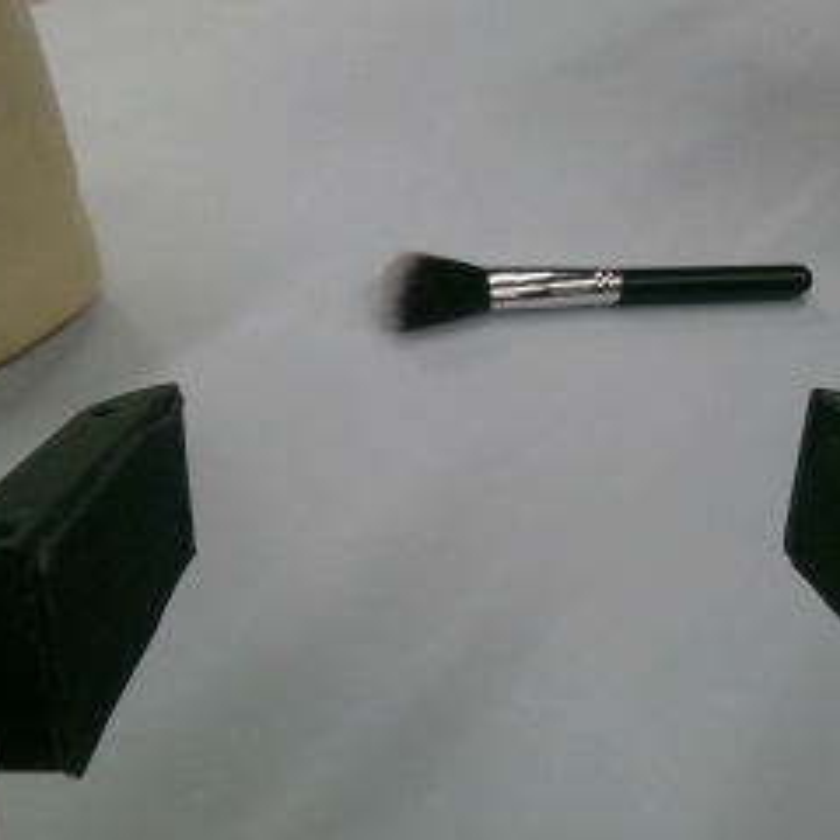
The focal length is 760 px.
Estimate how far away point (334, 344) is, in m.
0.245
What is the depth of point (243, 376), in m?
0.234
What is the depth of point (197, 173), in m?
0.293
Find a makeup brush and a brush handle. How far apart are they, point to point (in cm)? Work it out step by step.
Makeup brush: at (446, 288), depth ≈ 24.9 cm
Brush handle: at (708, 285), depth ≈ 26.4 cm
Difference across the image ≈ 9.2 cm
Depth difference = 26.4 − 24.9 = 1.5 cm
Total distance = √(difference across the image² + depth difference²) = √(9.2² + 1.5²) = 9.3 cm
